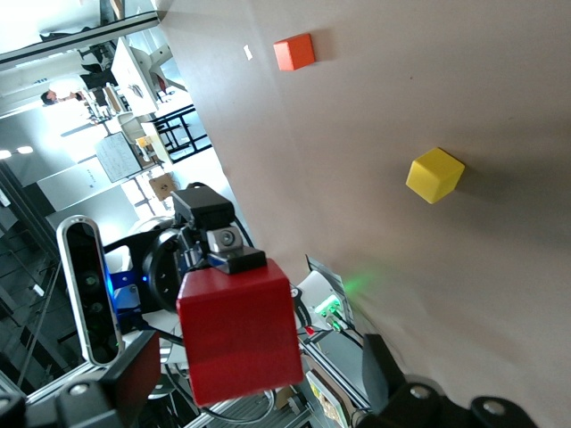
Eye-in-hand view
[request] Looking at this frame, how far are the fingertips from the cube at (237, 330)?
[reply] Roughly 1.2 in.
